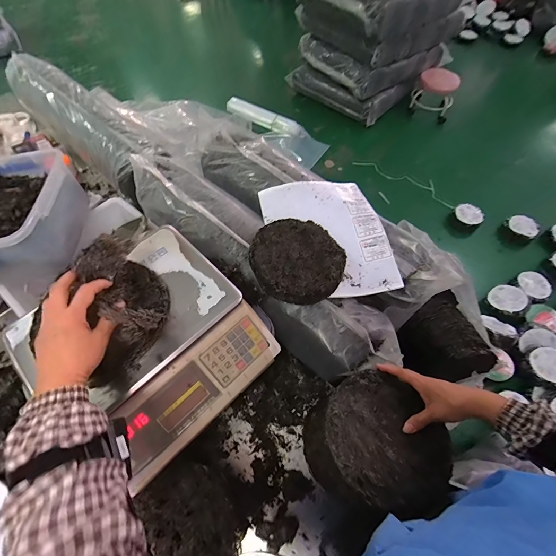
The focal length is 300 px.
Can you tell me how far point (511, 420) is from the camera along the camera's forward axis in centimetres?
40.6

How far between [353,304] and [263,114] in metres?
1.992

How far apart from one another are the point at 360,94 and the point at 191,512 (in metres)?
2.341

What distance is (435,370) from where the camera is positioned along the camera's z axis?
850mm

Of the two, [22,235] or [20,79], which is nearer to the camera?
[22,235]

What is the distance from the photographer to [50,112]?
966 millimetres

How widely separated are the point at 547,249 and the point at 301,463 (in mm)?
1812

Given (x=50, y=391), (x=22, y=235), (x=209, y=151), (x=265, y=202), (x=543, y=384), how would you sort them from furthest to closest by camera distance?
1. (x=543, y=384)
2. (x=209, y=151)
3. (x=265, y=202)
4. (x=22, y=235)
5. (x=50, y=391)

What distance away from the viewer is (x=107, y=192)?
3.235 feet

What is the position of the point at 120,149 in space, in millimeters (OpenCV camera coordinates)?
(-458, -372, 867)

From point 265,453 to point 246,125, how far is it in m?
2.070

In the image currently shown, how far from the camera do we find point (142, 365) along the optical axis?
44.8 cm

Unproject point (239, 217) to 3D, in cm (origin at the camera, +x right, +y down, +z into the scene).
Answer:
(-9.4, -14.9, 73.2)

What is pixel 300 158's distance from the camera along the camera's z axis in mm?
2041

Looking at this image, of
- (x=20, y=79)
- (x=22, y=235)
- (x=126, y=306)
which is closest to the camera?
(x=126, y=306)

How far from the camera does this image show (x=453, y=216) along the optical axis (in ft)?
5.731

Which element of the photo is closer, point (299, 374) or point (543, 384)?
point (299, 374)

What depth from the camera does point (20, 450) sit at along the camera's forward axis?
273 mm

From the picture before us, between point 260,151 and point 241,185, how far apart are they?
0.369 ft

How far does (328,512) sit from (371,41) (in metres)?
2.137

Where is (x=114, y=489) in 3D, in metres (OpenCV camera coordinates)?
(-0.157, 0.204, 0.288)

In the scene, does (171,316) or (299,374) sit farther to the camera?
(299,374)

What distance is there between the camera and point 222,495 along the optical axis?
17.84 inches
